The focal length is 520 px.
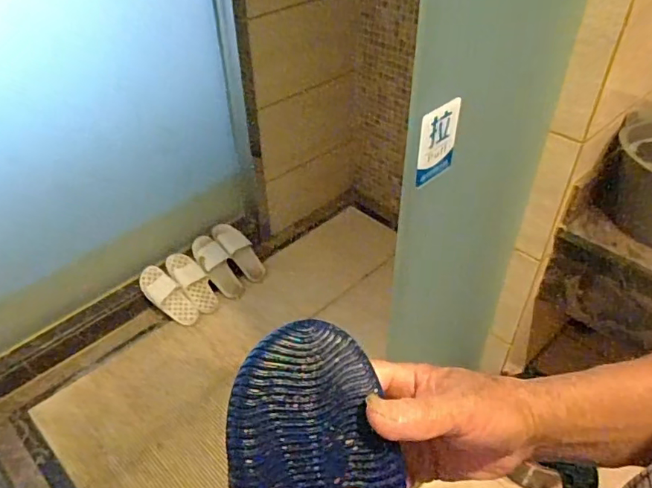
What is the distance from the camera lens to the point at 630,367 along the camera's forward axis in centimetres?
38.8

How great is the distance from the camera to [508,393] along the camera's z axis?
1.156 ft

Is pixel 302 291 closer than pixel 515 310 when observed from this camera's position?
No

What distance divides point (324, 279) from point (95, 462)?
37.35 inches

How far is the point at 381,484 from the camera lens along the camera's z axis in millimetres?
331

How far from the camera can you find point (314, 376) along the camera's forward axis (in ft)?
1.08

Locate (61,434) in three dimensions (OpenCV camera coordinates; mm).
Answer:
(-773, 555, 1515)

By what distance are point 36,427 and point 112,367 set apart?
259mm

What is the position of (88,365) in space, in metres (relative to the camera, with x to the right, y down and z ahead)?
(-0.757, 0.387, 1.651)

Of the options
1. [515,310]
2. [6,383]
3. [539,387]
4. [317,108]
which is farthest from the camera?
[317,108]

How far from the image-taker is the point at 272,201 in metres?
2.11

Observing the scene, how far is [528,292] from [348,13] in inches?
40.74

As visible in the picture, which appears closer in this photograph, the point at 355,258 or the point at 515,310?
the point at 515,310

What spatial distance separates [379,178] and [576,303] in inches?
42.85

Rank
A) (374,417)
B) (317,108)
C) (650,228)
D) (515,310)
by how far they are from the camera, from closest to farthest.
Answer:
(374,417)
(650,228)
(515,310)
(317,108)

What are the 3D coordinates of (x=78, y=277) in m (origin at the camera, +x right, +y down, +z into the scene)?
(-0.825, 0.113, 1.730)

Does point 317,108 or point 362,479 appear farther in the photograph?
point 317,108

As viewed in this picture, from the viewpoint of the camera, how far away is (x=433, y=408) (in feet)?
1.07

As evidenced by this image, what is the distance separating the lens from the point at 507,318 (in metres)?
1.34

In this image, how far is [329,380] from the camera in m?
0.33

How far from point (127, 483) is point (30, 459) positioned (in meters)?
0.30

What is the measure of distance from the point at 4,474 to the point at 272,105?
139.6 centimetres

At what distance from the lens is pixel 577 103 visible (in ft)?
3.19
